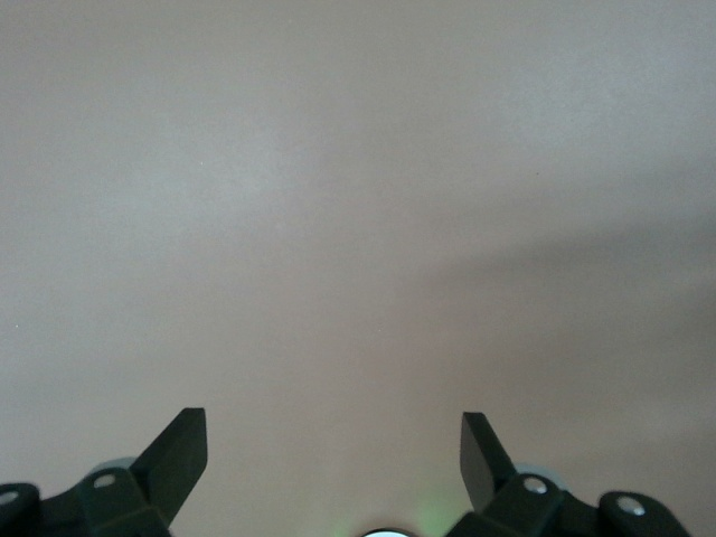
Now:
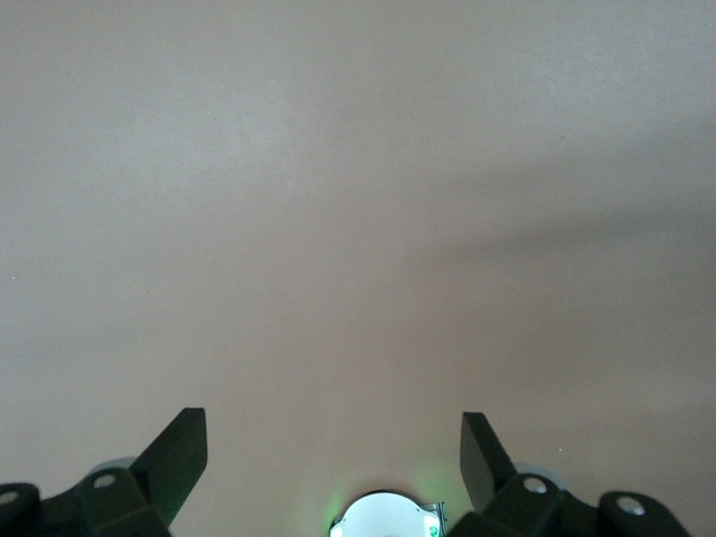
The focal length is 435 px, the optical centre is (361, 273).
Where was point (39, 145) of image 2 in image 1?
[44, 201]
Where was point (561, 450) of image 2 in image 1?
[563, 480]
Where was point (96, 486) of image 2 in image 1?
on the gripper
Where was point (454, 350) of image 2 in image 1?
[448, 382]
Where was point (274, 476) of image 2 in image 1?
[274, 517]
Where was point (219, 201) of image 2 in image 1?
[214, 246]
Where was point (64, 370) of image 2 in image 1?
[64, 417]
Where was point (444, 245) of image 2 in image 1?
[432, 279]
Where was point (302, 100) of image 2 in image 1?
[289, 148]
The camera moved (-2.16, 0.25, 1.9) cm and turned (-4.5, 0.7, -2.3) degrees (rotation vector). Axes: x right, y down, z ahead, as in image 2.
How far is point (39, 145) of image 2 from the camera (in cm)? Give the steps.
Match in image 1: (44, 201)
Lens distortion: small
Corrected for the turn = (44, 201) rotated by (4.5, -0.7, 2.3) degrees = (34, 151)
Parallax in y = 151 - 145 = 6 px, too small to triangulate
Estimated depth ≈ 57.6 cm
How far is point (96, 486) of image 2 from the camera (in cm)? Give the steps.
Match in image 1: it moves with the camera, so can't triangulate
Estimated depth ≈ 10.1 cm
